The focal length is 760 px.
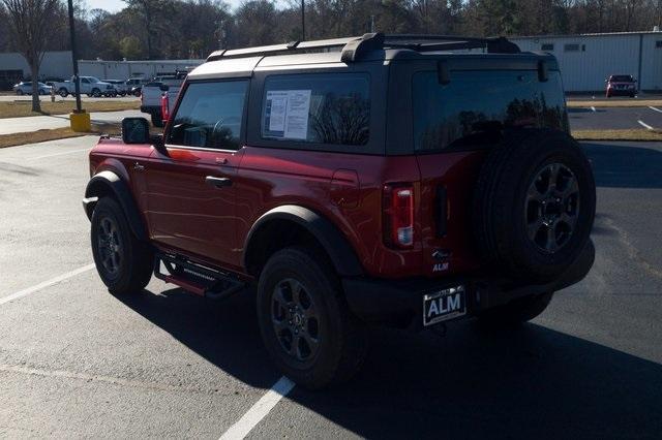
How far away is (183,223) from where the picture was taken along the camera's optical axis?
589 centimetres

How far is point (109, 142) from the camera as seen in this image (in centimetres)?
709

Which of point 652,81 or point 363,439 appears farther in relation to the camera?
point 652,81

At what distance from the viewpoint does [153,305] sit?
6707mm

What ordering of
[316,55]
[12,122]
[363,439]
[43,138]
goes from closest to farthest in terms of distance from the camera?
[363,439]
[316,55]
[43,138]
[12,122]

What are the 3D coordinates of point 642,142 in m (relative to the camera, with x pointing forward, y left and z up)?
(18.09, -7.40, 1.85)

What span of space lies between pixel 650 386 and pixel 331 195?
2284mm

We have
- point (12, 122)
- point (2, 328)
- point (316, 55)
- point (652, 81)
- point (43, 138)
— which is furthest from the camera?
point (652, 81)

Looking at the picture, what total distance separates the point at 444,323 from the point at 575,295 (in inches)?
105

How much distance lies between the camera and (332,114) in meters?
4.60

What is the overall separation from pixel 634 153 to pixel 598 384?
1245cm

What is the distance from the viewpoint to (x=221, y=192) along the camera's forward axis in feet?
17.6

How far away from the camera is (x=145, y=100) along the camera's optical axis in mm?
31750

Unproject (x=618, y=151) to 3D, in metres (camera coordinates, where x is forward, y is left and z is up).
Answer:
(16.45, -6.19, 1.48)

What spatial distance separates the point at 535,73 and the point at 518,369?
6.42 ft

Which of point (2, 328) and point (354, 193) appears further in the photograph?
point (2, 328)

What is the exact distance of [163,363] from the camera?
17.4 feet

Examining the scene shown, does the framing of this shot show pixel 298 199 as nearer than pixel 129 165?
Yes

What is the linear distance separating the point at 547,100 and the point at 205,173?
8.01ft

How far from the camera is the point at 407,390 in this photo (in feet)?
15.5

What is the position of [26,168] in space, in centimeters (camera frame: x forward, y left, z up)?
(1670, 667, 112)

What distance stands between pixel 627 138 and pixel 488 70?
15.1m

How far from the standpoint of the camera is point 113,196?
22.6 ft
